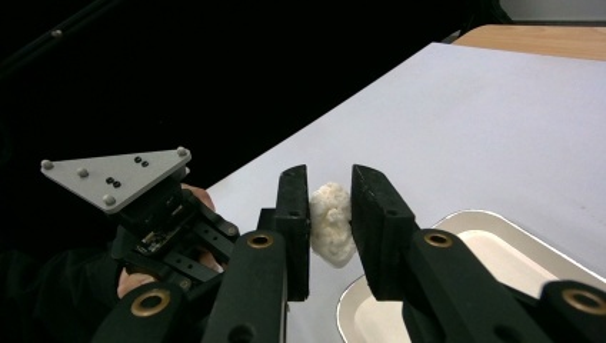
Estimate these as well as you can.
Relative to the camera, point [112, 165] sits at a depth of 0.21 m.
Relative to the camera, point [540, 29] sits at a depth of 0.47 m.
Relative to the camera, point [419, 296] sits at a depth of 0.06 m.
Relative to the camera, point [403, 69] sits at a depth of 0.53 m.
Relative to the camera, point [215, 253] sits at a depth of 0.24 m.
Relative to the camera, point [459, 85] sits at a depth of 0.42 m.
